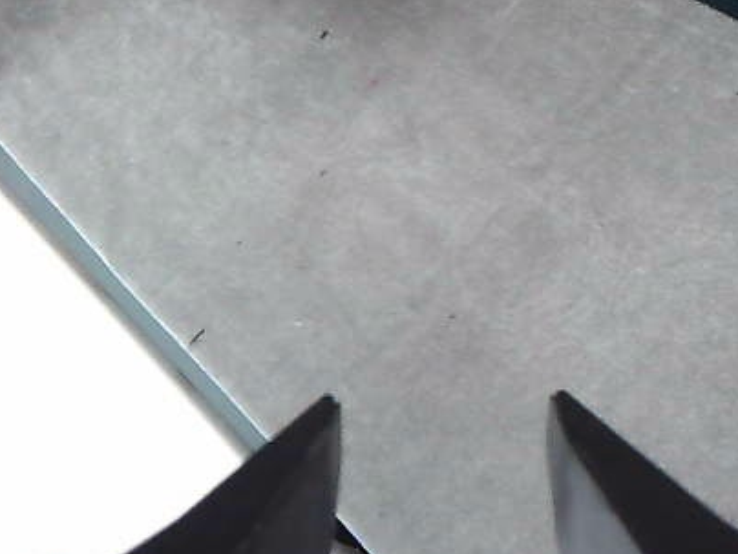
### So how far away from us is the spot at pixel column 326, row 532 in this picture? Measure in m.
0.114 m

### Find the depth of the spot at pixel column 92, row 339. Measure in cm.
39.5 cm

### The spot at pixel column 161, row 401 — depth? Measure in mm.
370 mm

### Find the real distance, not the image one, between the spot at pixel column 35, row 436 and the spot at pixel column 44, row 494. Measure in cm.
2.8 cm

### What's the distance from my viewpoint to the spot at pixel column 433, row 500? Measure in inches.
12.1 in

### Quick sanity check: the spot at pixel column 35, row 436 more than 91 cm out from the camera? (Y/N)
N

